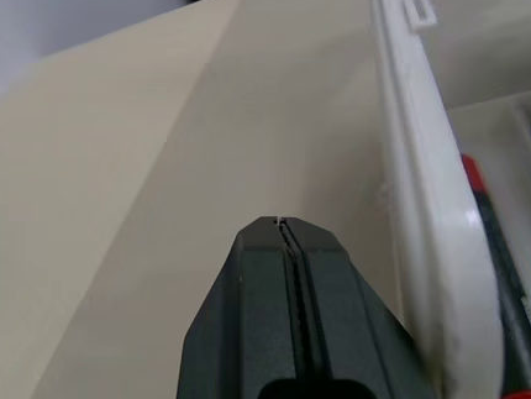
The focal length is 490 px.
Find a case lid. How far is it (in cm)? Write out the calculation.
Pixel: (447, 278)
Edges: (393, 226), (479, 215)
Size in pixels = sqrt((479 - 393)**2 + (226 - 215)**2) = 87 px
True size ~ 1.3 cm
Depth = focal length * true size / size in pixels = 490 * 1.3 / 87 = 7.3 cm
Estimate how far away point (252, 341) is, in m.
0.062
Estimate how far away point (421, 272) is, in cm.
7.2
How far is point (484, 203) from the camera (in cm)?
19.3
